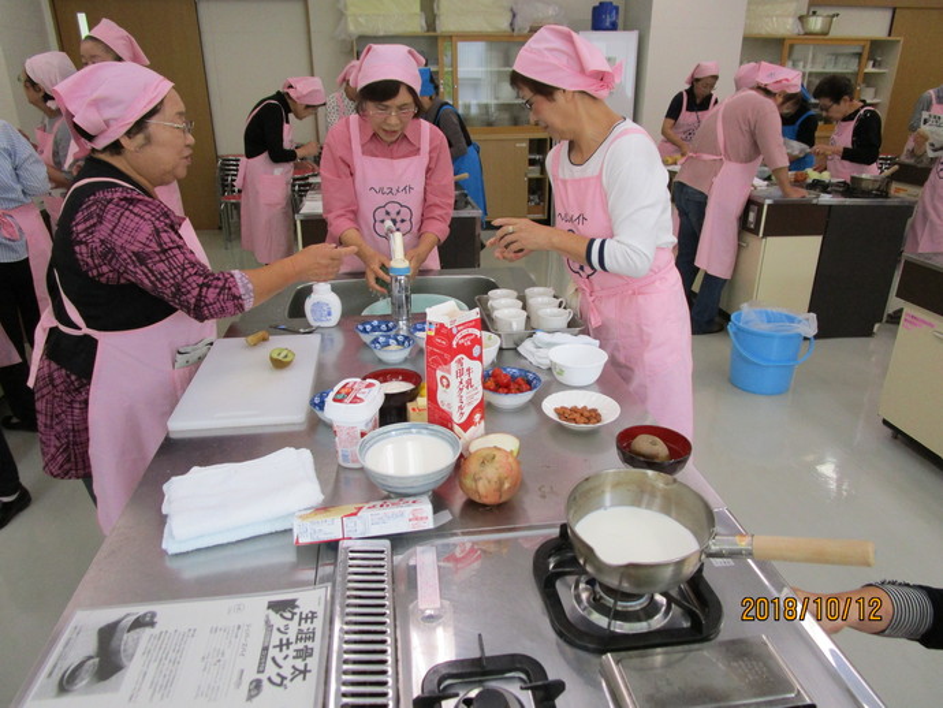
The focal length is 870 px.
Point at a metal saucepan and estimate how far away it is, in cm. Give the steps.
Pixel: (697, 524)
Opposite edges: (566, 513), (872, 562)
Apparent size = √((872 − 566)² + (562 − 513)²) = 310 px
Physical size ≈ 36.2 cm
Distance = focal length × physical size ÷ apparent size = 870 × 36.2 ÷ 310 = 101.6 cm
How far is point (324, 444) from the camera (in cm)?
139.9
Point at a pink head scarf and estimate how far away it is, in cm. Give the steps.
Pixel: (108, 99)
Opposite edges: (66, 115), (166, 79)
Apparent size = √((166 − 66)² + (115 − 79)²) = 106 px
Physical size ≈ 18.0 cm
Distance = focal length × physical size ÷ apparent size = 870 × 18.0 ÷ 106 = 147.7 cm
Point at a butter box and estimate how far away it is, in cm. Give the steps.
Pixel: (362, 520)
Opposite edges: (294, 529), (431, 510)
Apparent size = √((431 − 294)² + (529 − 510)²) = 138 px
Physical size ≈ 18.4 cm
Distance = focal length × physical size ÷ apparent size = 870 × 18.4 ÷ 138 = 116.0 cm
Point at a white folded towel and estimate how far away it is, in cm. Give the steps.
Pixel: (241, 494)
Opposite edges: (164, 513), (316, 474)
Apparent size = √((316 − 164)² + (513 − 474)²) = 157 px
Physical size ≈ 21.8 cm
Distance = focal length × physical size ÷ apparent size = 870 × 21.8 ÷ 157 = 120.8 cm
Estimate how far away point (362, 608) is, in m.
1.042
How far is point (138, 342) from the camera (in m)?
1.569
